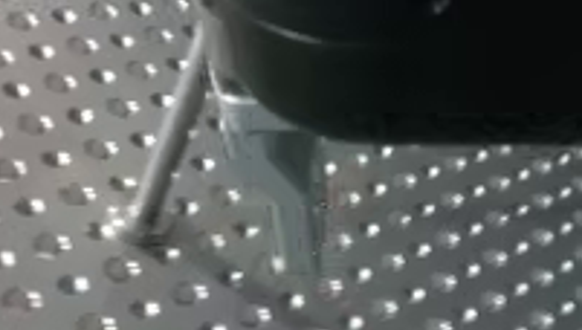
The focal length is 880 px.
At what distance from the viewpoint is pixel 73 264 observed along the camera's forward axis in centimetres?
25.6

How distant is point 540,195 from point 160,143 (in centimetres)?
17.0

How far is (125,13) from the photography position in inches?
12.96

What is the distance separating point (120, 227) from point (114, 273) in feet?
0.054

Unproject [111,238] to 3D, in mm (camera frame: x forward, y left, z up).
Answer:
(266, 52, -22)

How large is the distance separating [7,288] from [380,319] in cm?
11.0

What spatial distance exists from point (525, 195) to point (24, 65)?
18.8cm

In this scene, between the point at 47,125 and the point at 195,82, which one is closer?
the point at 195,82

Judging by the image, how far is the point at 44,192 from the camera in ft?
0.880

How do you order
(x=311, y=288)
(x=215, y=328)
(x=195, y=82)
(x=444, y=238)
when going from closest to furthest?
(x=195, y=82) < (x=215, y=328) < (x=311, y=288) < (x=444, y=238)

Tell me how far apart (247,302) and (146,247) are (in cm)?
3.4

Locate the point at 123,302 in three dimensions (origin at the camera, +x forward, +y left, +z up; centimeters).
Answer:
(25.4, 4.7, -3.9)

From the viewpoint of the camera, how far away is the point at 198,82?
0.229 metres

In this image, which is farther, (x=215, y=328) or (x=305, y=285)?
(x=305, y=285)

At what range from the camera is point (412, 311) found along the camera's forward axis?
0.286 meters

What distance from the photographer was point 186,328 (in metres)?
0.255

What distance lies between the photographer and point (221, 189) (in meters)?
0.294

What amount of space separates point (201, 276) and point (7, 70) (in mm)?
91

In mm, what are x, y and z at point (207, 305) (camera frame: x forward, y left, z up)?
(262, 24, -41)

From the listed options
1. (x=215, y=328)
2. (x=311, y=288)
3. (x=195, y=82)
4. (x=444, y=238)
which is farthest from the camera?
(x=444, y=238)

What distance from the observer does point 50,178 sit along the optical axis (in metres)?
0.273

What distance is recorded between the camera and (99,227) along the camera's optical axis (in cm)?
26.8

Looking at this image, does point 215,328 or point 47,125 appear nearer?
point 215,328
